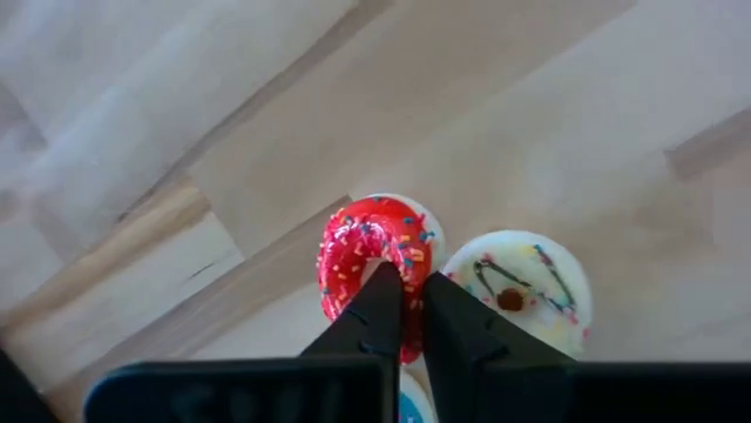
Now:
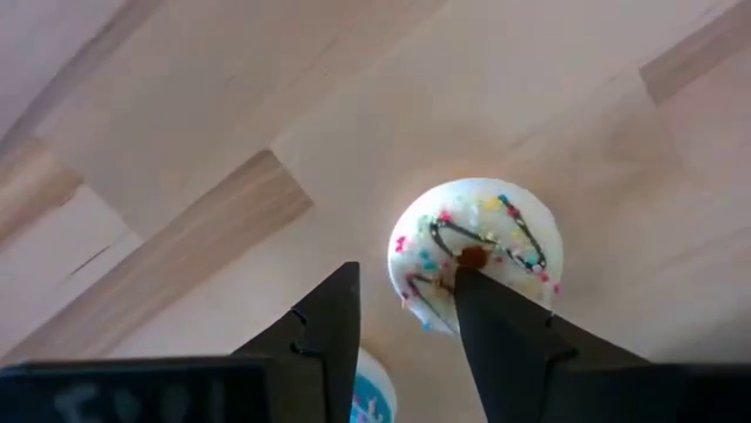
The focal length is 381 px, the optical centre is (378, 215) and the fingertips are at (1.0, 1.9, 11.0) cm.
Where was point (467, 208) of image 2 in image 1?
[507, 252]
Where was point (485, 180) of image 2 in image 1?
[526, 232]
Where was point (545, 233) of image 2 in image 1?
[574, 280]
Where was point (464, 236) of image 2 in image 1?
[504, 277]
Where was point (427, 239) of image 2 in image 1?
[472, 275]
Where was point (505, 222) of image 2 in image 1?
[538, 268]
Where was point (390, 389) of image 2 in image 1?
[427, 410]
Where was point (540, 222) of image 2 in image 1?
[570, 271]
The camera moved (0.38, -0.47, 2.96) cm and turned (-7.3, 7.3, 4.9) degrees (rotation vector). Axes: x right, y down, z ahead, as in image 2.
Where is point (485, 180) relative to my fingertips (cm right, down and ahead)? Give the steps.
In image 1: (526, 232)
Lens distortion: small
Corrected for the turn = (526, 232) rotated by (7.3, -7.3, -4.9) degrees = (472, 173)
Parallax in x = 472 − 485 = -13 px
Pixels from centre = 472 − 378 = 94 px
Depth = (focal length × move right − pixels from centre × move ahead) ÷ parallax = (381 × 0.38 − 94 × 2.96) ÷ (-13) = (144.78 − 278.24) ÷ (-13) = -133.46 ÷ (-13) = 10.3 cm
Right of the camera = (x − centre x) × depth ÷ focal length = (485 − 378) × 10.3 ÷ 381 = 2.9 cm
Down from the camera = (y − centre y) × depth ÷ focal length = (180 − 215) × 10.3 ÷ 381 = -0.9 cm
Offset = (right, down, depth) − fingertips = (2.9, -0.9, 10.3) − (1.0, 1.9, 11.0) = (1.9, -2.8, -0.7) cm
Is that point where the fingertips would close? no
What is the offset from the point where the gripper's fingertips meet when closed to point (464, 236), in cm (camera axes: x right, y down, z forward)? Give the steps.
In image 1: (504, 277)
Lens distortion: small
Corrected for the turn = (504, 277) rotated by (7.3, -7.3, -4.9) degrees = (454, 218)
Parallax in y = 218 − 236 = -18 px
Pixels from centre = 218 − 215 = 3 px
Depth = (focal length × move down − pixels from centre × move ahead) ÷ parallax = (381 × (-0.47) − 3 × 2.96) ÷ (-18) = (-179.07 − 8.88) ÷ (-18) = -187.95 ÷ (-18) = 10.4 cm
Right of the camera = (x − centre x) × depth ÷ focal length = (464 − 378) × 10.4 ÷ 381 = 2.3 cm
Down from the camera = (y − centre y) × depth ÷ focal length = (236 − 215) × 10.4 ÷ 381 = 0.6 cm
Offset = (right, down, depth) − fingertips = (2.3, 0.6, 10.4) − (1.0, 1.9, 11.0) = (1.3, -1.3, -0.6) cm
Is that point where the fingertips would close? maybe
